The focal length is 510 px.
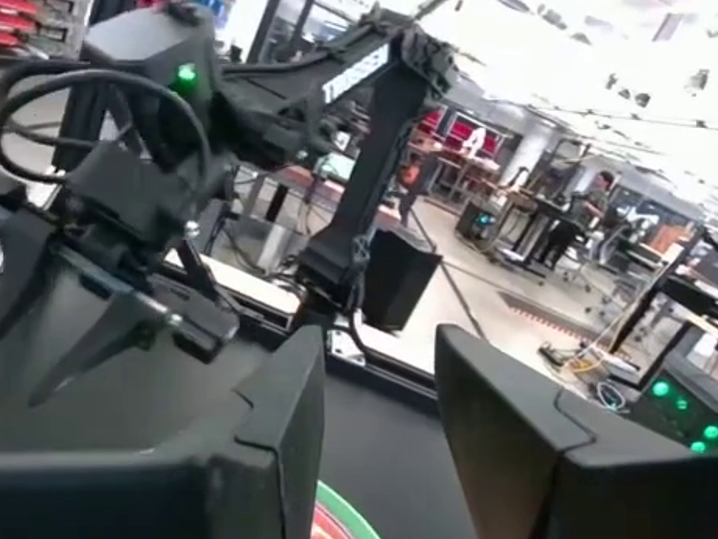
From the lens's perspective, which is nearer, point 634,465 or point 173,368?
point 634,465

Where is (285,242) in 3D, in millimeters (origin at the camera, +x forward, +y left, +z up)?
(3125, 459, 170)

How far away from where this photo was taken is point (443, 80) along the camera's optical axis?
54.2 cm

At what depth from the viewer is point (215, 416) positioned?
6.6 cm

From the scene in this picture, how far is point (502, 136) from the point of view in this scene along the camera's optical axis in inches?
194.90

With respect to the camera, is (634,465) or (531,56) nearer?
(634,465)

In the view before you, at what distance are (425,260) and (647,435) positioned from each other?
2.655 m

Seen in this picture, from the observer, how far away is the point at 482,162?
16.496ft

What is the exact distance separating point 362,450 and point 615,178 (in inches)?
199.68

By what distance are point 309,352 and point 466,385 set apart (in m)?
0.027

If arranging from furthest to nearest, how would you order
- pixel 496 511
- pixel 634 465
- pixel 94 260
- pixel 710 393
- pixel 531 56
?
1. pixel 531 56
2. pixel 710 393
3. pixel 94 260
4. pixel 496 511
5. pixel 634 465

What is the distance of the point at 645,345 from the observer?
12.921 ft

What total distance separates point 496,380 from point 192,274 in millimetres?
606

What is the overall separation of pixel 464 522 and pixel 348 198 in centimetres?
37.5

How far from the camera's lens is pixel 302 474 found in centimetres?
7.6

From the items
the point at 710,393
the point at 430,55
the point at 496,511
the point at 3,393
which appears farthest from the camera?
the point at 710,393

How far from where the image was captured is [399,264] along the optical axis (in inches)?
106.47

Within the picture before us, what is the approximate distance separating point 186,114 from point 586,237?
5304 mm

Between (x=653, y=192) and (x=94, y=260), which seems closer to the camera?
(x=94, y=260)

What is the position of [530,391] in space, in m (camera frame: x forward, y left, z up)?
(0.075, -0.025, -0.018)

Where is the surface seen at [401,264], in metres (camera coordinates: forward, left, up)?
(2.699, -0.217, 0.030)

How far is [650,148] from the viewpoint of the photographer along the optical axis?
4743 mm

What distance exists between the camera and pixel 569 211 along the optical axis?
5048 mm
